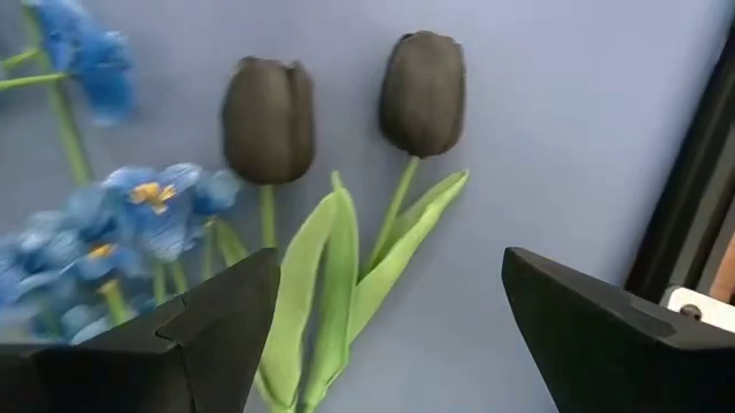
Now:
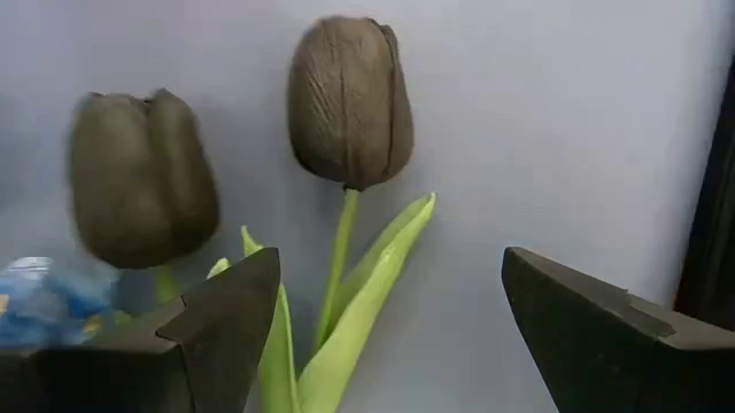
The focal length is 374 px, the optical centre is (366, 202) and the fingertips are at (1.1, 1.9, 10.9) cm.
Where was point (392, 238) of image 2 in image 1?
[432, 200]
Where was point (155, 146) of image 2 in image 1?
[291, 103]
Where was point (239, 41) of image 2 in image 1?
[349, 33]
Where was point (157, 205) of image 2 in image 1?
[285, 146]
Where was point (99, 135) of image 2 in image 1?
[255, 88]
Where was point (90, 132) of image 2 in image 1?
[248, 85]
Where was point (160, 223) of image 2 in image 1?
[284, 158]
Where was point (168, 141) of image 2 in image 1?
[299, 101]
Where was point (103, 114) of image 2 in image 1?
[261, 73]
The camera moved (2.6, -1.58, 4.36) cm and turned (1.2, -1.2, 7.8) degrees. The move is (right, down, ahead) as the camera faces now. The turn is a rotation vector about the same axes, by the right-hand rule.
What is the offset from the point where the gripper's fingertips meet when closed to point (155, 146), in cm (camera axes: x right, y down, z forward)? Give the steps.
Same point in image 1: (291, 103)
Lens distortion: small
With the camera's turn undone = (291, 103) rotated by (-1.2, 1.2, -7.8) degrees = (287, 122)
Disparity in x = 287 − 155 = 132 px
Pixels from centre = 287 − 366 = -79 px
Depth = (focal length × move right − pixels from centre × move ahead) / disparity = (374 × 2.6 − (-79) × 4.36) / 132 = (972.4 − (-344.44)) / 132 = 1316.84 / 132 = 10.0 cm
Right of the camera = (x − centre x) × depth / focal length = (155 − 366) × 10.0 / 374 = -5.6 cm
Down from the camera = (y − centre y) × depth / focal length = (146 − 202) × 10.0 / 374 = -1.5 cm
From the fingertips = (right, down, depth) − fingertips = (-5.6, -1.5, 10.0) − (1.1, 1.9, 10.9) = (-6.7, -3.4, -0.9) cm
Between the fingers? no
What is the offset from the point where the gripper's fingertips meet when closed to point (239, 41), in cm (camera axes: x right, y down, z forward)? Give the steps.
Same point in image 1: (349, 33)
Lens distortion: small
With the camera's turn undone = (349, 33) rotated by (-1.2, 1.2, -7.8) degrees = (335, 46)
Disparity in x = 335 − 239 = 96 px
Pixels from centre = 335 − 366 = -31 px
Depth = (focal length × move right − pixels from centre × move ahead) / disparity = (374 × 2.6 − (-31) × 4.36) / 96 = (972.4 − (-135.16)) / 96 = 1107.56 / 96 = 11.5 cm
Right of the camera = (x − centre x) × depth / focal length = (239 − 366) × 11.5 / 374 = -3.9 cm
Down from the camera = (y − centre y) × depth / focal length = (41 − 202) × 11.5 / 374 = -5.0 cm
From the fingertips = (right, down, depth) − fingertips = (-3.9, -5.0, 11.5) − (1.1, 1.9, 10.9) = (-5.0, -6.9, 0.6) cm
Between the fingers? no
